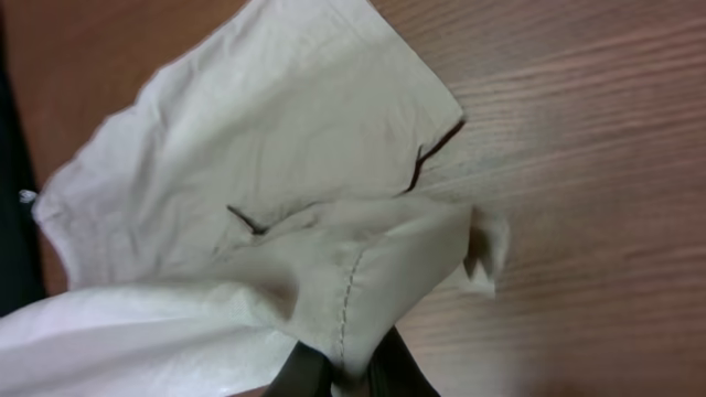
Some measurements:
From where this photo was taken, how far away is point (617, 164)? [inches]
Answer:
Roughly 11.0 inches.
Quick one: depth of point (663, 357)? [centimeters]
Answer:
Maybe 27.0 centimeters.
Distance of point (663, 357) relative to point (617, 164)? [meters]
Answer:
Around 0.151 meters, point to point.
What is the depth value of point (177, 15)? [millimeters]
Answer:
About 433 millimeters.
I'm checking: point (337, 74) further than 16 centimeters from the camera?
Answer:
Yes
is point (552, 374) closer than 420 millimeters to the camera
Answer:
Yes
